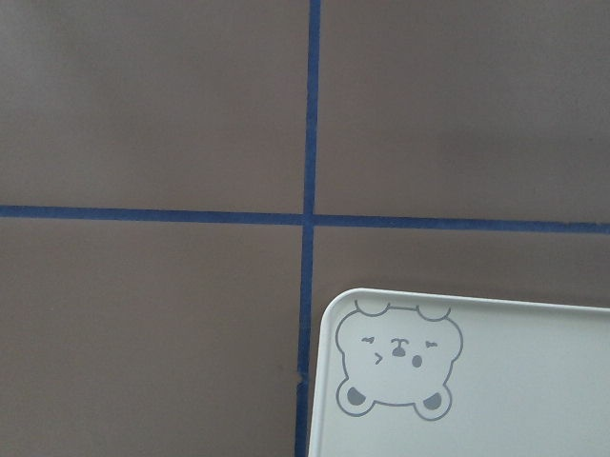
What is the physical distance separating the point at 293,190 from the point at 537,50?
263 millimetres

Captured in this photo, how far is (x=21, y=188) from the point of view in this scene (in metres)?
0.377

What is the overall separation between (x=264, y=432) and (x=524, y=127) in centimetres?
35.9

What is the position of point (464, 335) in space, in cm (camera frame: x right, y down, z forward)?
(14.1, 9.3, 39.4)

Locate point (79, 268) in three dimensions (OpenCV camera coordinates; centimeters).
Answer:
(-19.2, 3.2, 37.7)

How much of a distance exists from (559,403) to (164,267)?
0.371 m

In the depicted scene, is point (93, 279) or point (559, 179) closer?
point (93, 279)

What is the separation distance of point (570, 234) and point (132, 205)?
1.294ft

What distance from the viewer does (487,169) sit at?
0.404 m

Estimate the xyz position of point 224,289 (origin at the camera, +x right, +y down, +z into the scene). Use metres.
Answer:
(-0.070, 0.051, 0.384)

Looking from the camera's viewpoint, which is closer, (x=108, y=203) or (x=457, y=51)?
(x=108, y=203)

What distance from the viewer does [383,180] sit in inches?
15.64

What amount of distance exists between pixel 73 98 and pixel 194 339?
9.19 inches

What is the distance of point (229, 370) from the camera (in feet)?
1.247

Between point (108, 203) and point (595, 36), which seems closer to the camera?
point (108, 203)

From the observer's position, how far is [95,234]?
1.243 ft

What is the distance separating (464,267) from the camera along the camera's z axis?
398mm

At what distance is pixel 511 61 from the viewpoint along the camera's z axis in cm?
41.0

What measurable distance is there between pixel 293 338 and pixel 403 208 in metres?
0.151

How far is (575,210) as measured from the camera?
0.408m

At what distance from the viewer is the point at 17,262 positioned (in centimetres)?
37.4
